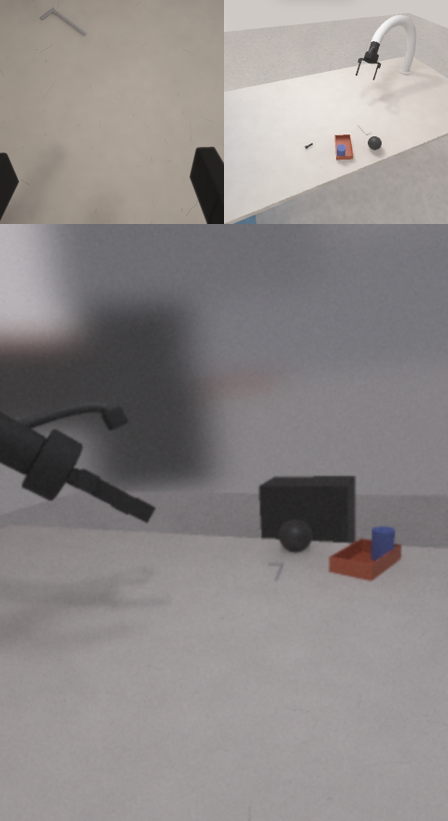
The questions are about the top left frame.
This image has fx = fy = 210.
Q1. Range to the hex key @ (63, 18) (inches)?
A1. 13.9

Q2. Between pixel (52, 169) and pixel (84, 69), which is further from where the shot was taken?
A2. pixel (84, 69)

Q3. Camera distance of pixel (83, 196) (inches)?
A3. 10.3

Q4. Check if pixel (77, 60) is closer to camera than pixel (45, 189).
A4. No

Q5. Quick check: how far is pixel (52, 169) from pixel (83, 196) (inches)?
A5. 2.0

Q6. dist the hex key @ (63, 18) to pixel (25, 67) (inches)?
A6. 4.2

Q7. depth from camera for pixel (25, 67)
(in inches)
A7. 12.7

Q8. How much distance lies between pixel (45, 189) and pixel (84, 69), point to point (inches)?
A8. 7.0

